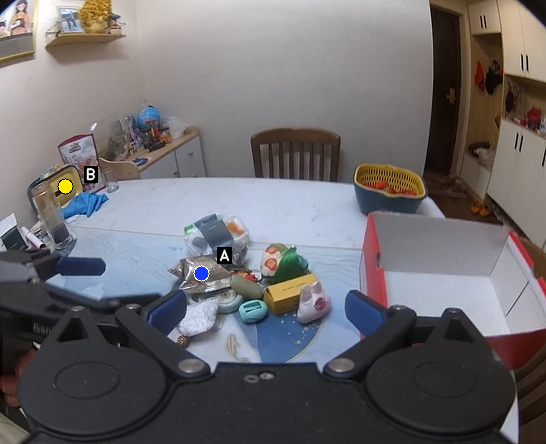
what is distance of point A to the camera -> 0.367 m
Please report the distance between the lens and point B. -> 0.681 m
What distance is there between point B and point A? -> 0.731 m
